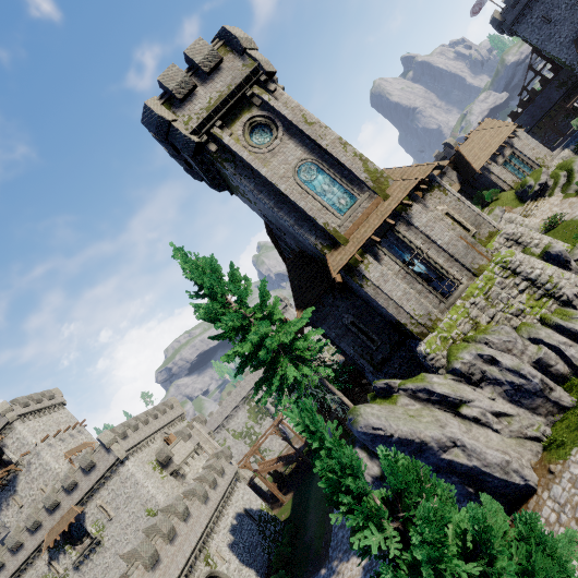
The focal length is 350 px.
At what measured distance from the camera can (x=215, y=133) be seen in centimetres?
1946

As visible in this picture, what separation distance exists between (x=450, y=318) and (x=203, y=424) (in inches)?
1975

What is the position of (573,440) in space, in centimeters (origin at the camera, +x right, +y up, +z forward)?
(1068, -561, 1292)

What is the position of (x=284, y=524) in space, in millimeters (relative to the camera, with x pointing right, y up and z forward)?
(-419, -28193, 44080)

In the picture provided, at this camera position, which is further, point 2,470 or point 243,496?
point 2,470

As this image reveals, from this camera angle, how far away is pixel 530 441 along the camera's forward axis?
557 inches

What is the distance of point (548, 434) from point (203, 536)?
1184 inches

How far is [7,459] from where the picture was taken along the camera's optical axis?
57.1 metres

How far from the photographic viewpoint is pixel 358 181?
18874mm

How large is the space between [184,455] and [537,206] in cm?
5152

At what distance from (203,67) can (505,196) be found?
31.6 m

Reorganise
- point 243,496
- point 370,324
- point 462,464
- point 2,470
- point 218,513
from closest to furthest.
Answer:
1. point 462,464
2. point 370,324
3. point 218,513
4. point 243,496
5. point 2,470

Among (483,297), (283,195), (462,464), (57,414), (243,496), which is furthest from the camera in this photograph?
(57,414)

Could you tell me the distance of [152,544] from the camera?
26.9 m

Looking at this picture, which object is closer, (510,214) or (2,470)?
(510,214)

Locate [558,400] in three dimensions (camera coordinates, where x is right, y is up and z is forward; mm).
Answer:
(10931, -4458, 13853)

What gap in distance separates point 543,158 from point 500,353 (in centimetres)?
3211

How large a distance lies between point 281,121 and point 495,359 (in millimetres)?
16480

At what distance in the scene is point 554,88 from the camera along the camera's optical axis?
166 feet

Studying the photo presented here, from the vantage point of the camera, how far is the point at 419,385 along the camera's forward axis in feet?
52.7

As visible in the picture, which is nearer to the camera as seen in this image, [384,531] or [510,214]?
[384,531]

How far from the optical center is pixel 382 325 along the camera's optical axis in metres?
21.0

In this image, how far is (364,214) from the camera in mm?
18584
